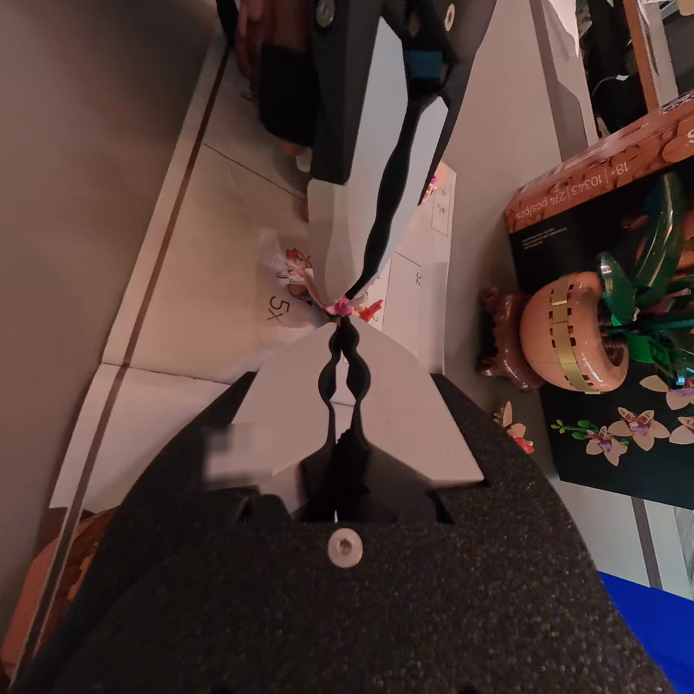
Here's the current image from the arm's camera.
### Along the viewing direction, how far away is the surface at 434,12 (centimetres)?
8.7 cm.

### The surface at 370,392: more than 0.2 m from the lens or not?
No.

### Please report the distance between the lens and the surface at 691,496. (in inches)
8.1 in.

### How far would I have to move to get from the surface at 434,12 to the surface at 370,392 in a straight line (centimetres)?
11.5 cm.

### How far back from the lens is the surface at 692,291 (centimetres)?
19.2 cm.

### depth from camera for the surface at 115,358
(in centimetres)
10.4 cm.

